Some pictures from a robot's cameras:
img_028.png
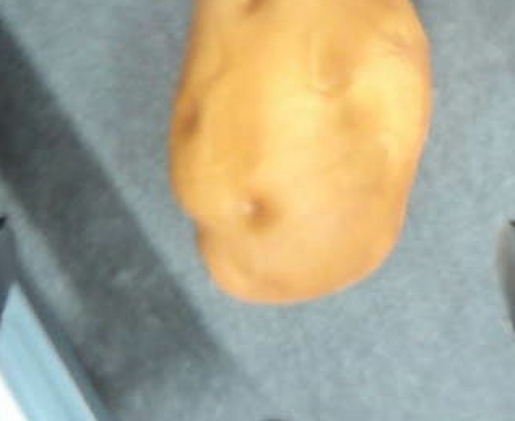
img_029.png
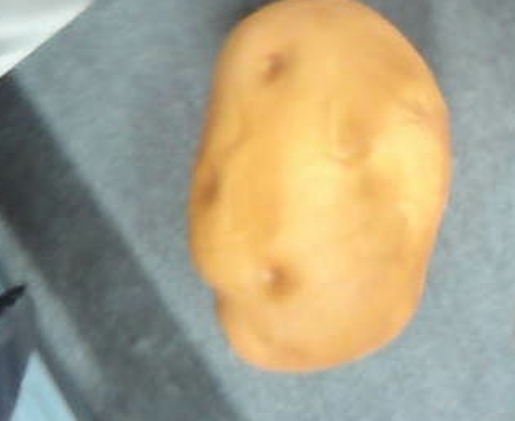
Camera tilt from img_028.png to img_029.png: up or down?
up

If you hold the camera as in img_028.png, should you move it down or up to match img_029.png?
up

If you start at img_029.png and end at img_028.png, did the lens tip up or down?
down

